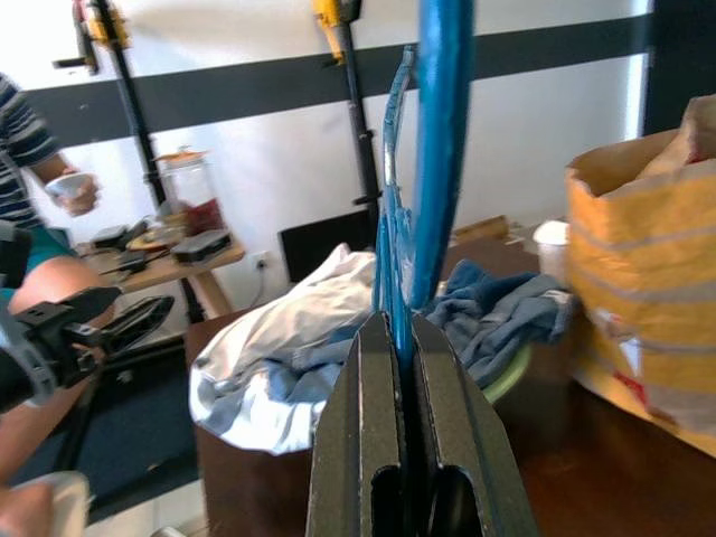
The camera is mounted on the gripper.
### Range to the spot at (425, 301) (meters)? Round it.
roughly 0.07 m

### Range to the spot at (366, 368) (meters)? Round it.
roughly 0.08 m

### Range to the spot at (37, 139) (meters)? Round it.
roughly 1.11 m

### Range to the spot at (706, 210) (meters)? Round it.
roughly 0.26 m

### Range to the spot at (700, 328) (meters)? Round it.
roughly 0.28 m

